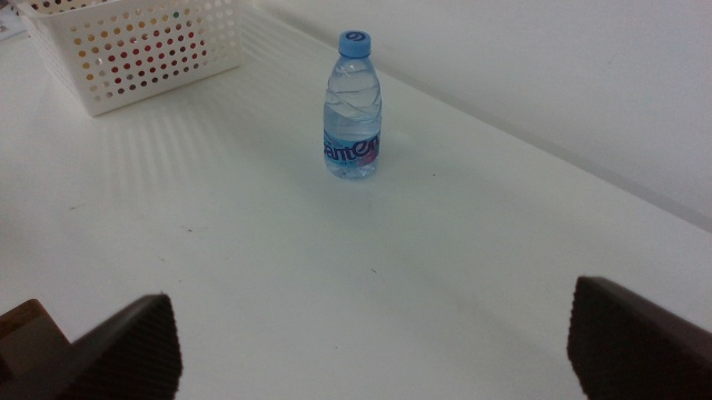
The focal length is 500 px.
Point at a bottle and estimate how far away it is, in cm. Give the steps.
Location: (352, 103)
Opposite edges: (352, 31), (352, 178)
Size in pixels = 178 - 31 = 147 px
Actual size ≈ 16.0 cm
Distance = focal length * actual size / size in pixels = 500 * 16.0 / 147 = 54.4 cm
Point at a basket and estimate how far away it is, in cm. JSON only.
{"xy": [127, 49], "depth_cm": 62.4}
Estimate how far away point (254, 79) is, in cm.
72.2
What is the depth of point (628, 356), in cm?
9.5
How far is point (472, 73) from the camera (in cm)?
71.8
